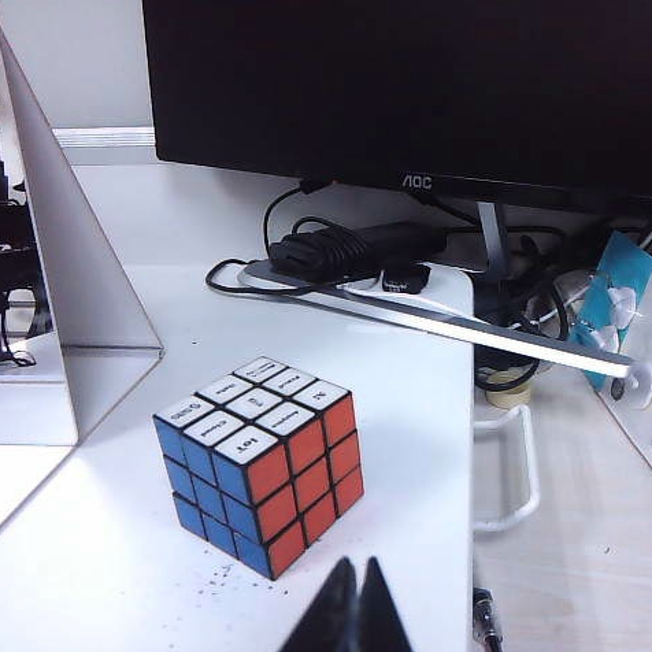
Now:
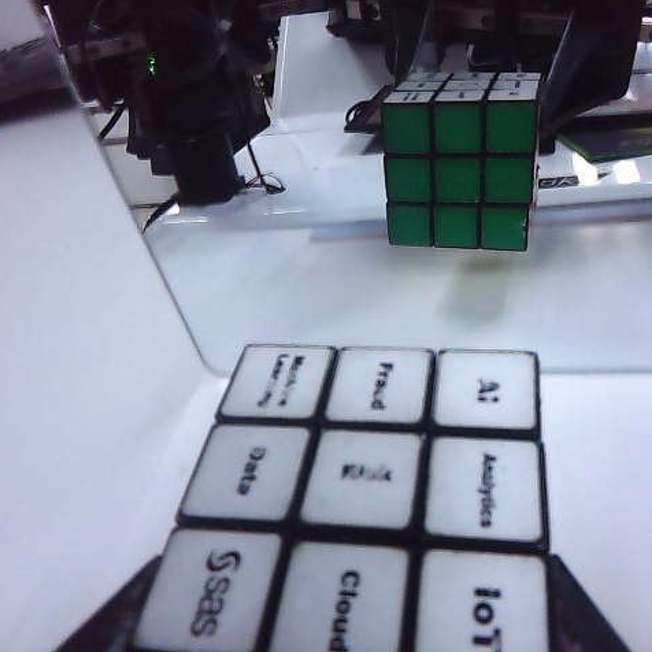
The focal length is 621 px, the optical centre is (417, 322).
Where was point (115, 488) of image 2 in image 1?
out of view
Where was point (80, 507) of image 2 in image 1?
out of view
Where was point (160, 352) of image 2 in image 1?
out of view
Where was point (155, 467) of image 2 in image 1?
out of view
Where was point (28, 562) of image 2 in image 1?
out of view
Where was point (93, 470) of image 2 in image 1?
out of view
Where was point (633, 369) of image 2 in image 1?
out of view
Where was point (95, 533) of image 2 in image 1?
out of view
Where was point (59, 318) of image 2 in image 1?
out of view
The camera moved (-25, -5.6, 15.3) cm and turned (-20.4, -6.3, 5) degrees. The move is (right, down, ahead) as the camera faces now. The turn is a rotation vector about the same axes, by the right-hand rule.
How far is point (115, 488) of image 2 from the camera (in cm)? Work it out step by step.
Same point in image 1: out of view, so can't triangulate
Depth ≈ 20.3 cm
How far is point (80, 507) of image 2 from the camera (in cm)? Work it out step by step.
Same point in image 1: out of view, so can't triangulate
Depth ≈ 20.0 cm
